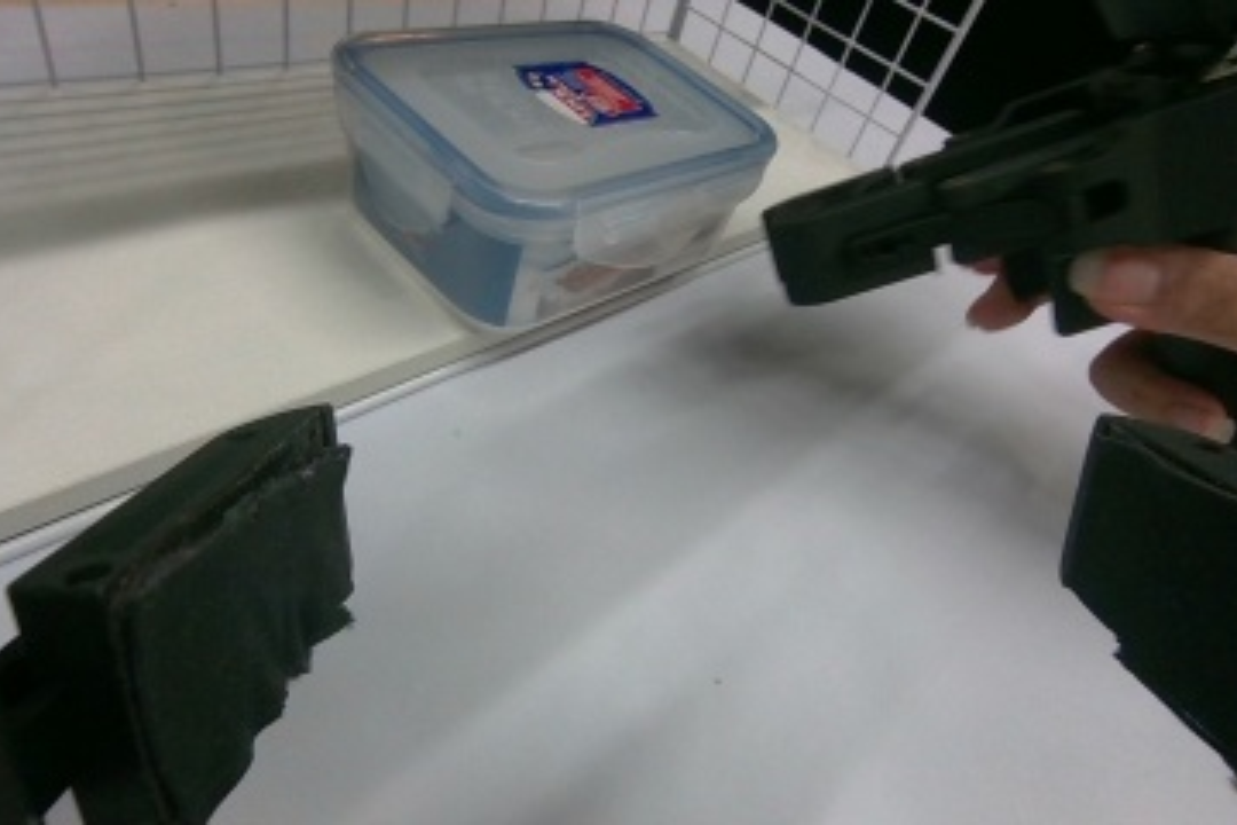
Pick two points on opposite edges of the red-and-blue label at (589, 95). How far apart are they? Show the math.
Physical size ≈ 3.9 cm
Opposite edges: (529, 65), (637, 119)
Apparent size = √((637 − 529)² + (119 − 65)²) = 121 px
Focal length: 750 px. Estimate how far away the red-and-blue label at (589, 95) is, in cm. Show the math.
Distance = focal length × physical size ÷ apparent size = 750 × 3.9 ÷ 121 = 24.2 cm
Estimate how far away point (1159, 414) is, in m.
0.216
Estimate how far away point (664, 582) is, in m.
0.197
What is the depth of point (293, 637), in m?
0.077
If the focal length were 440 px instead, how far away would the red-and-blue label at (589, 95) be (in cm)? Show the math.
Distance = focal length × physical size ÷ apparent size = 440 × 3.9 ÷ 121 = 14.2 cm
